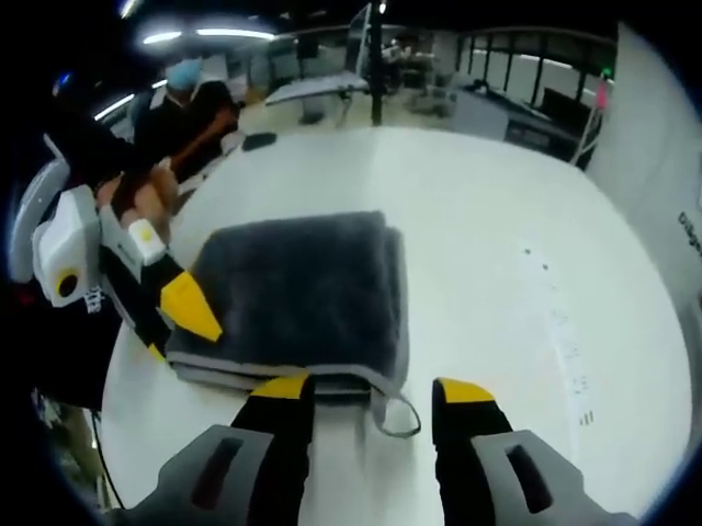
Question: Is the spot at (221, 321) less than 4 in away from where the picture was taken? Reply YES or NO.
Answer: NO

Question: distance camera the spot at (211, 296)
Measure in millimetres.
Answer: 159 mm

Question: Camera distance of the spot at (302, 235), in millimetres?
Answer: 190 mm

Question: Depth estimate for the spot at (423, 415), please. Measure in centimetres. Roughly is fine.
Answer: 15 cm

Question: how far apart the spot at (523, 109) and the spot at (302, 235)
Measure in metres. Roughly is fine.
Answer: 2.51 m

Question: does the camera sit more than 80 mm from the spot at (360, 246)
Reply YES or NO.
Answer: YES

